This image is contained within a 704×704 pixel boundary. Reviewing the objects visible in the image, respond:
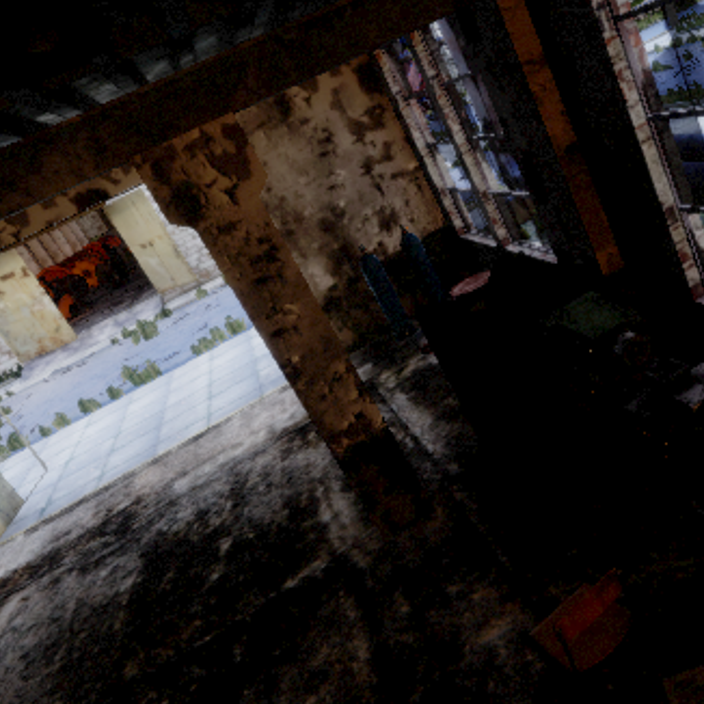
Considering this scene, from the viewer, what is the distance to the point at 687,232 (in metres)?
5.23

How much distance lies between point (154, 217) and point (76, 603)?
20320 millimetres

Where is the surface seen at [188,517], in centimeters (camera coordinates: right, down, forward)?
(-197, 207, 946)

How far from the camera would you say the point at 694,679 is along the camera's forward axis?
9.61 feet

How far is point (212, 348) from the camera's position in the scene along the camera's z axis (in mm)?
18079

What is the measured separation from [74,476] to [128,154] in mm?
9768

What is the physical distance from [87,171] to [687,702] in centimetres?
519

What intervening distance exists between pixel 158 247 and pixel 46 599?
20.2m

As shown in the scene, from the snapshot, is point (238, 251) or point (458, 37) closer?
point (238, 251)

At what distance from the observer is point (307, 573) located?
689 centimetres

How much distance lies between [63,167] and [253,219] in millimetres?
1352

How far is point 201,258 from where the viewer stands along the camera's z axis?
97.5ft

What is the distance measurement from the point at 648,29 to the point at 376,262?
43020 millimetres

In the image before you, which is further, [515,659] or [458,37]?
[458,37]

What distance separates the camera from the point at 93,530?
10738 mm

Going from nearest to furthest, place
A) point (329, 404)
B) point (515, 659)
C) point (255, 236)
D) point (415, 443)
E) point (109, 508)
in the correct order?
point (515, 659)
point (255, 236)
point (329, 404)
point (415, 443)
point (109, 508)

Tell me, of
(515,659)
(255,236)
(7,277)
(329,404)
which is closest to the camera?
(515,659)

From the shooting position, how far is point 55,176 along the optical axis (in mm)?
5503

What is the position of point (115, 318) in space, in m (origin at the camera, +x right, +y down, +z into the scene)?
(-8.97, -1.44, 29.53)

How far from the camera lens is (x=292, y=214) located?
11.4 m

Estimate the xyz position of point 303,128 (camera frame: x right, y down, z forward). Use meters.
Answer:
(-0.69, -3.54, 11.05)

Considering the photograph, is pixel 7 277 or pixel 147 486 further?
pixel 7 277

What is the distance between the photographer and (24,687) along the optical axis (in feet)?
25.6
